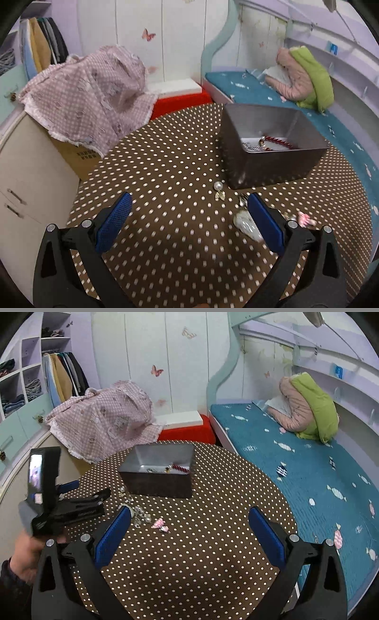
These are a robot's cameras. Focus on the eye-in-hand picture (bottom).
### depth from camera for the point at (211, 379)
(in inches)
51.2in

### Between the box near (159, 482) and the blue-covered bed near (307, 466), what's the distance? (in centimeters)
90.9cm

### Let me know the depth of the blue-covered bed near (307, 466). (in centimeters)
69.5cm

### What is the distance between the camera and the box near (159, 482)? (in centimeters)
26.3cm

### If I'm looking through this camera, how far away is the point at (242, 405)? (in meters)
1.420m

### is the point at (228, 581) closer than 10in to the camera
Yes

